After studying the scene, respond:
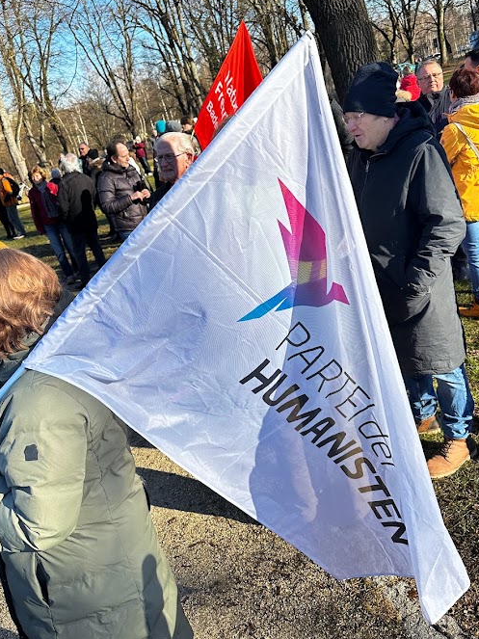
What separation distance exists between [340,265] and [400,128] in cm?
135

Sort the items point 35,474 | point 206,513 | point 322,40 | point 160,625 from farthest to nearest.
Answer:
point 322,40, point 206,513, point 160,625, point 35,474

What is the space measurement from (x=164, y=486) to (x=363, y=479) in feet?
7.66

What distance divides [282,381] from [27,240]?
51.1ft

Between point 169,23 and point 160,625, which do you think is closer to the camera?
point 160,625

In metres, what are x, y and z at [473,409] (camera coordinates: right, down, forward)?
(1.47, 0.56, 3.69)

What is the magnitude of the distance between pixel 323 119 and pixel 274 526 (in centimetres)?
132

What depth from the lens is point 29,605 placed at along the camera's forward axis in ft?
5.61

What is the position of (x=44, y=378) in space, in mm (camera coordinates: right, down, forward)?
(-520, 156, 1549)

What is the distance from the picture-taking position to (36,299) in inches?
68.4

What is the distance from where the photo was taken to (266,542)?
3.21 meters

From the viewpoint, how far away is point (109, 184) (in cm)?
729

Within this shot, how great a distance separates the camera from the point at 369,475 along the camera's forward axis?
1883 mm

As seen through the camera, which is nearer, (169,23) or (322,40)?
(322,40)

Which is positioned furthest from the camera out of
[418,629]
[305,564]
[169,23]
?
[169,23]

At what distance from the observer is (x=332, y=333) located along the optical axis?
1.76 metres

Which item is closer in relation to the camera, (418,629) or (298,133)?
(298,133)

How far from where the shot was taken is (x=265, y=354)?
177 cm

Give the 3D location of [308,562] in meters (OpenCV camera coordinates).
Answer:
(0.35, 1.24, 3.01)

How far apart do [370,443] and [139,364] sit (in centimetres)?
76

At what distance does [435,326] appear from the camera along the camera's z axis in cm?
293

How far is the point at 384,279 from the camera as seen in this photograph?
288 cm

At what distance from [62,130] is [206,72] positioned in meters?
9.90
